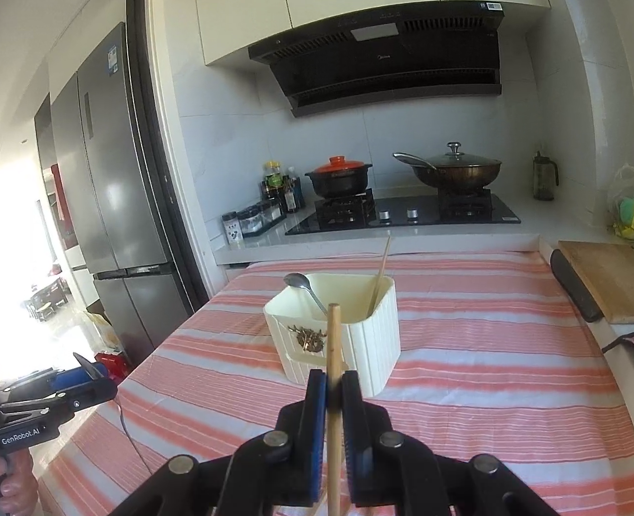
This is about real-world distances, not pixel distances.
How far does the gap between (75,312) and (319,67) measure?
3084mm

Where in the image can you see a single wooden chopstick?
(335, 431)

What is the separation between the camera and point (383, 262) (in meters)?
0.69

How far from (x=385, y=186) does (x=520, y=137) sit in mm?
653

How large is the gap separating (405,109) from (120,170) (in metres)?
1.18

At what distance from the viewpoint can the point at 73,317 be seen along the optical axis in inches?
92.24

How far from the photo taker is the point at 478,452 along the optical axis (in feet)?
0.82

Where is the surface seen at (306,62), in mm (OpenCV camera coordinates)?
(-52, -775, 1033)

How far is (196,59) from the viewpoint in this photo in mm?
934

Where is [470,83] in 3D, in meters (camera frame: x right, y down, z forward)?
(0.578, -0.707, 0.950)

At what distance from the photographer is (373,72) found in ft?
3.35

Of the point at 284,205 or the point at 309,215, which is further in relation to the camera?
the point at 284,205

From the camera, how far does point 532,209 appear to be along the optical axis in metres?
0.85

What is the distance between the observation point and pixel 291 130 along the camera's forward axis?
136.8cm

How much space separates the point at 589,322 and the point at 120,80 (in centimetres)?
149.6

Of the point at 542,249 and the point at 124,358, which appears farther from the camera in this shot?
the point at 124,358

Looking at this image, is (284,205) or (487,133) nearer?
(487,133)

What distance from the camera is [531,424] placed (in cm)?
25.6
